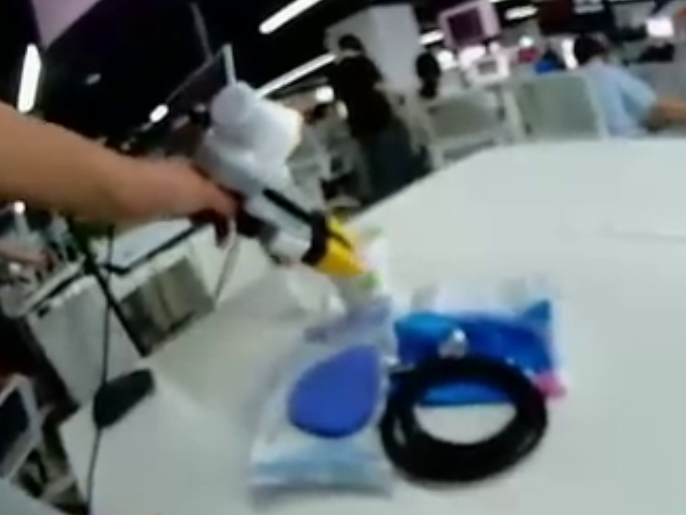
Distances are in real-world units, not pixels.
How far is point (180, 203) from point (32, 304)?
59.64 inches

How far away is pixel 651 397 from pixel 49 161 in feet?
1.46

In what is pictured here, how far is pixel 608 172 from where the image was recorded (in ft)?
2.23

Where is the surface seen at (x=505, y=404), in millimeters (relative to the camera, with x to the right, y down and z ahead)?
(108, 97, 274)

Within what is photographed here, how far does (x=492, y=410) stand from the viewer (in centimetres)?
27.4

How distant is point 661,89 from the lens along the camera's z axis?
2.05m

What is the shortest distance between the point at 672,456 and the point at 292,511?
0.23 metres

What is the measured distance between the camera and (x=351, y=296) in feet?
1.48

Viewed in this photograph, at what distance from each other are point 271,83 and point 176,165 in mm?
5399

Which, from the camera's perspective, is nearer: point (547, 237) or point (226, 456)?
point (226, 456)

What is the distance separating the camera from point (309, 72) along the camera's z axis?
517.3 centimetres

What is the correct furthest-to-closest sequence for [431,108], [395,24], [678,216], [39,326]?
1. [395,24]
2. [431,108]
3. [39,326]
4. [678,216]

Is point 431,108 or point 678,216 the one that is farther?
point 431,108

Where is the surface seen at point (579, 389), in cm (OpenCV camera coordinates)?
(15.8, 8.5, 26.0)

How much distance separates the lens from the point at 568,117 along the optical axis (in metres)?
1.93

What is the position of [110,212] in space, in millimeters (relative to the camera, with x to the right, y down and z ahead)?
(-179, -41, 311)

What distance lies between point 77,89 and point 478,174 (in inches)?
192.66

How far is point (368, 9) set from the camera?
4713 mm

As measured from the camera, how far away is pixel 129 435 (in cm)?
41.9

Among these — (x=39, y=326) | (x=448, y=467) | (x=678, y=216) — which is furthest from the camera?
(x=39, y=326)

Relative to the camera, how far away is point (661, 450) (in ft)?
0.61

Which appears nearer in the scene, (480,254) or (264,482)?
(264,482)

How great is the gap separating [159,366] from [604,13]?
3.42 m
